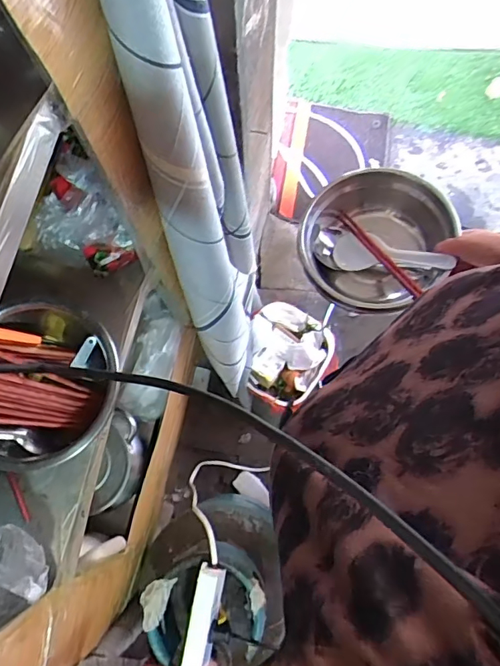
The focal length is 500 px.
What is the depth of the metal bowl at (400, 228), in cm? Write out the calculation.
Edge pixels: (297, 231), (461, 231)
Real span ≈ 23.9 cm
Span in the image = 461 − 297 = 164 px
Distance = focal length × real span ÷ span in the image = 500 × 23.9 ÷ 164 = 72.9 cm
